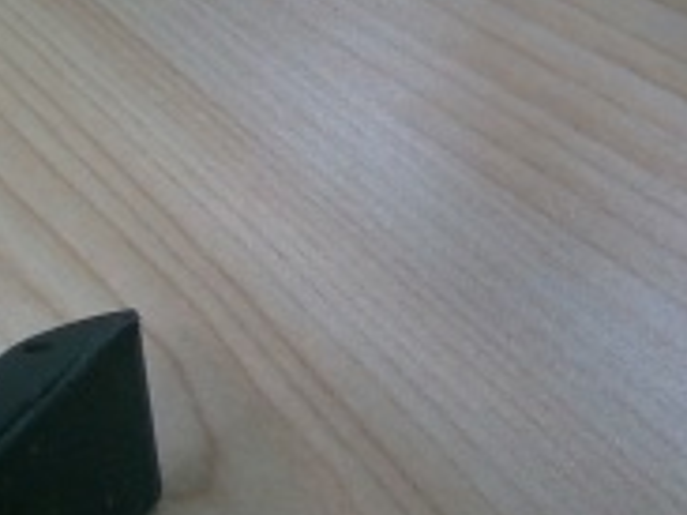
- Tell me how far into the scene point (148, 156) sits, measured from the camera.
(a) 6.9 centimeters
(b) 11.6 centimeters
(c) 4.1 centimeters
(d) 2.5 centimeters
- b
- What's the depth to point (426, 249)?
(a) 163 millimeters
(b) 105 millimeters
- b
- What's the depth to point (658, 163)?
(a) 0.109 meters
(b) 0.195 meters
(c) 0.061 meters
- a
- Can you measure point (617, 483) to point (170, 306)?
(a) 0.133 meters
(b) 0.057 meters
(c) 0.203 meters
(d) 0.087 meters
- b
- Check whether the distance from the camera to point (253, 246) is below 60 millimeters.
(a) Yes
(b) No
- b
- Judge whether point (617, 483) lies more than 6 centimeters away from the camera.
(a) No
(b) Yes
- b
